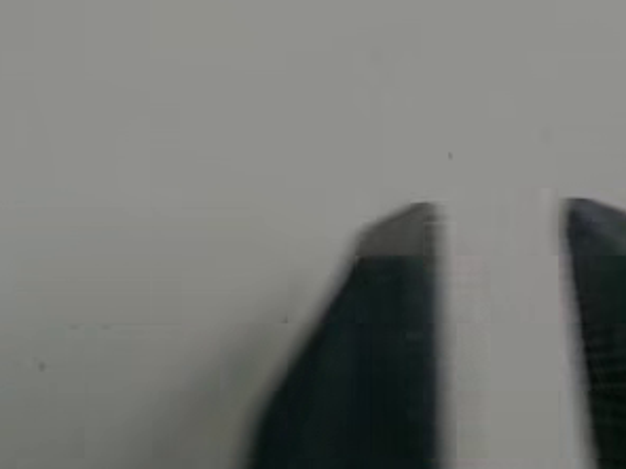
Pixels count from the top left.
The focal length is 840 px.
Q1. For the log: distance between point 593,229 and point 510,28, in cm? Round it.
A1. The distance is about 9 centimeters.

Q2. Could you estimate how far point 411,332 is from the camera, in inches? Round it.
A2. About 3 inches.

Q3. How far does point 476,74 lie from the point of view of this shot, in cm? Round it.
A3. That's 16 centimeters.

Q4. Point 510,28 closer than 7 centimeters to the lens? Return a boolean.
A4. False

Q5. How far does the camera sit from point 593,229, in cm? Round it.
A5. 8 centimeters.

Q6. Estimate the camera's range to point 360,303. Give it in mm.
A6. Roughly 80 millimeters.

